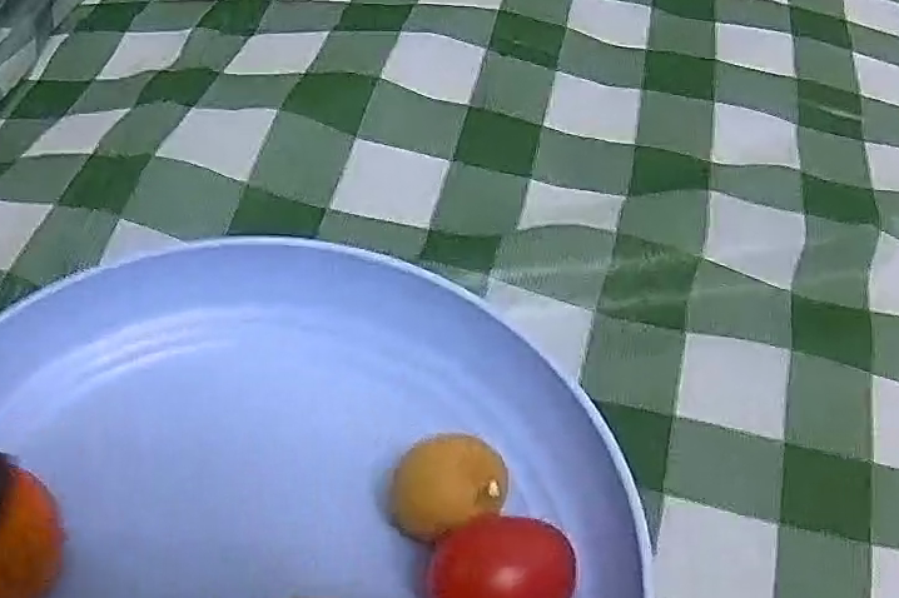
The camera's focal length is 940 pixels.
> Measuring in pixels up from the bottom edge of the photo, is the brownish-yellow fruit located at x=447, y=482 at a lesser height than the red tomato located at x=502, y=578?
No.
> If this photo were printed on thin paper and viewed from the front, which side would the round pale-blue plate located at x=217, y=408 be on, right or left?
Left.
